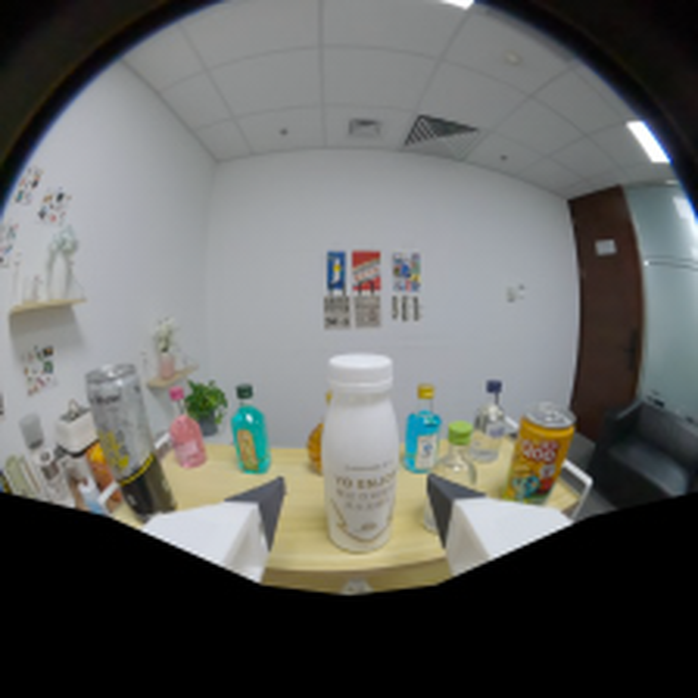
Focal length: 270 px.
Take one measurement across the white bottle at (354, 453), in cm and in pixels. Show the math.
Physical size: about 4.7 cm
Opposite edges: (322, 453), (397, 453)
Apparent size = 397 - 322 = 75 px
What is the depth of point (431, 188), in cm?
185.0
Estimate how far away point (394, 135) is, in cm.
154.4
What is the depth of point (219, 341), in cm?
194.6
